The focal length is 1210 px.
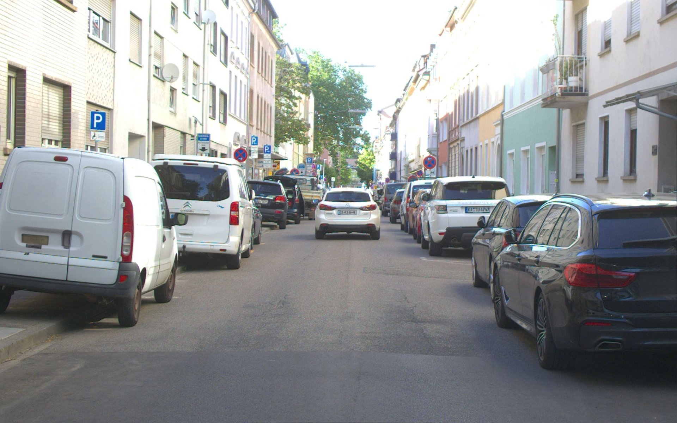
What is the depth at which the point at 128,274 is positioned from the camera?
12290 mm

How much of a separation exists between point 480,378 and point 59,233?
16.1 feet

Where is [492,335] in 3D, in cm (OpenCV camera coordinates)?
(161, 132, 1249)

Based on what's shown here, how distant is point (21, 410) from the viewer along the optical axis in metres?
8.20

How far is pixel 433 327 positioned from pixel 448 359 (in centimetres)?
233

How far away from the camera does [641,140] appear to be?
2580cm

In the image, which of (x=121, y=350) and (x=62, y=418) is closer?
(x=62, y=418)

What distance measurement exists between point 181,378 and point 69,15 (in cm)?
1607

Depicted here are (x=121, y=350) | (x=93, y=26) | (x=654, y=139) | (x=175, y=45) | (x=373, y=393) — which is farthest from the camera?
(x=175, y=45)

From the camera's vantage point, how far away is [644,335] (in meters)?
9.12

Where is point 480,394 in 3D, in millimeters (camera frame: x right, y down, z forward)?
(1076, 1387, 9022)

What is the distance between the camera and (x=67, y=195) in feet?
40.2

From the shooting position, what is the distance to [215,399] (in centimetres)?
861

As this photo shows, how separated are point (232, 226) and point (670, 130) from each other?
851 centimetres

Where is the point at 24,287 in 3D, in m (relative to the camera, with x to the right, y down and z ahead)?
(-3.14, 0.80, 12.16)

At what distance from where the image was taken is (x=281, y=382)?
364 inches

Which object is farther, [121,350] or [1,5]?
[1,5]

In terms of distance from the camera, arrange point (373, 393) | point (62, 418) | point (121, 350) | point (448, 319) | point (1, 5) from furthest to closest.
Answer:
point (1, 5) → point (448, 319) → point (121, 350) → point (373, 393) → point (62, 418)

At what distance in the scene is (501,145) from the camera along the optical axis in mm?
51243

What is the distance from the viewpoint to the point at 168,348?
439 inches

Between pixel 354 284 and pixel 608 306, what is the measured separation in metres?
9.05

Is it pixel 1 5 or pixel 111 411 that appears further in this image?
pixel 1 5

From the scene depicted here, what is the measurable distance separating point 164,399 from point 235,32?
4890 centimetres
